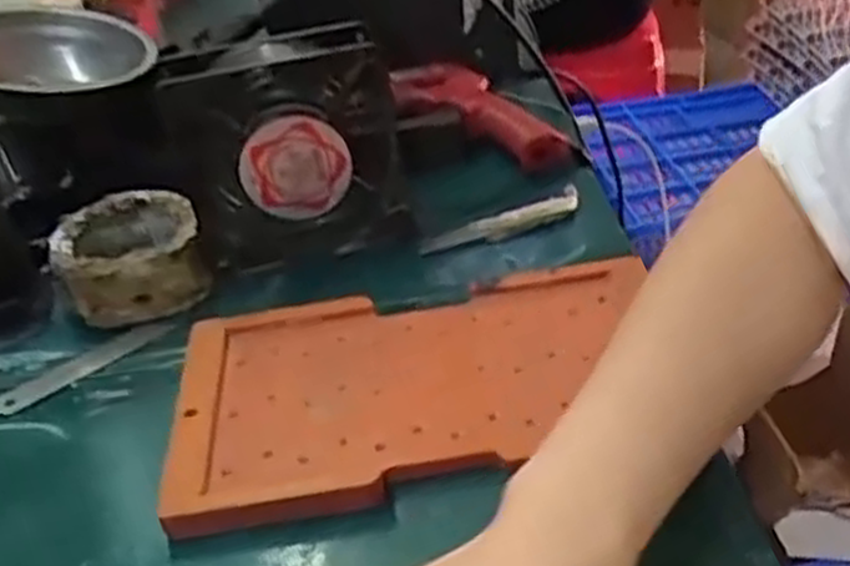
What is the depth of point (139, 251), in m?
0.54
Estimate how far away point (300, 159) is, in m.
0.54
